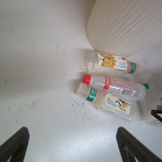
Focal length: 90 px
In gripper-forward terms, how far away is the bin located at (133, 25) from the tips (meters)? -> 0.178 m
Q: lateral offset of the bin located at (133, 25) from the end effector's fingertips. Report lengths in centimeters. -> 14.2 cm right
